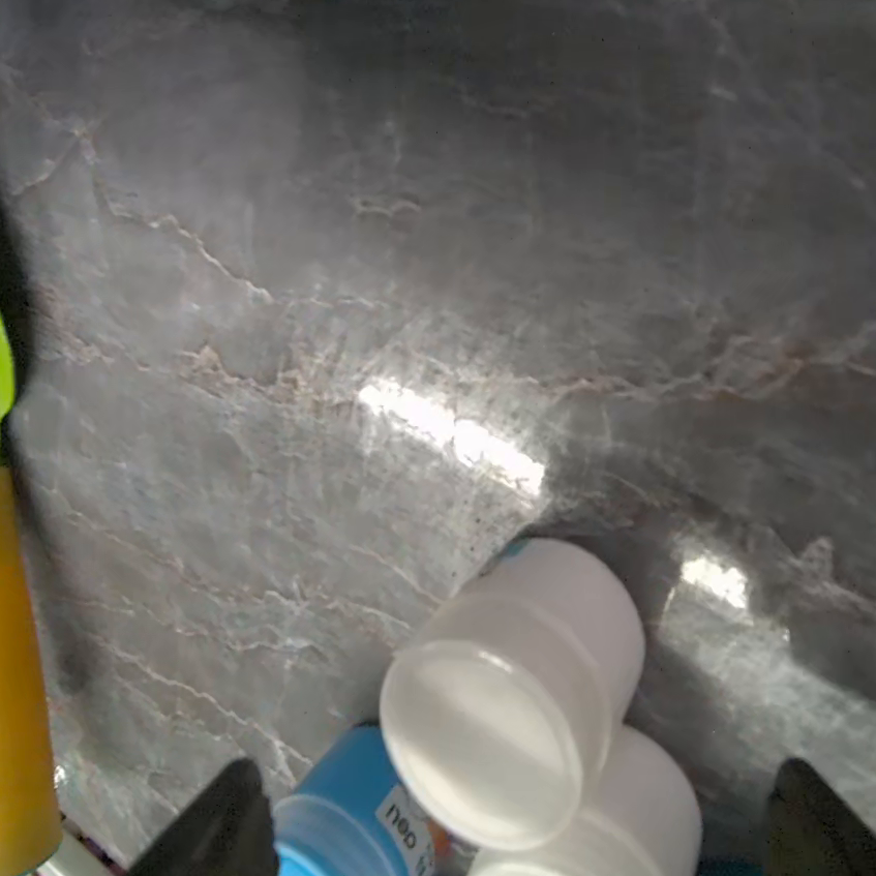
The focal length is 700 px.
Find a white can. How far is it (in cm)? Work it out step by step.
Pixel: (508, 691)
Edge pixels: (437, 614), (601, 768)
Size in pixels = √((601 − 437)² + (768 − 614)²) = 225 px
Physical size ≈ 3.1 cm
Depth = focal length × physical size ÷ size in pixels = 700 × 3.1 ÷ 225 = 9.6 cm
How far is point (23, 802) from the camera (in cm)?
18.1
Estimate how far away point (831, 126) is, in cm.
9.2
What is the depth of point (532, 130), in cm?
10.9
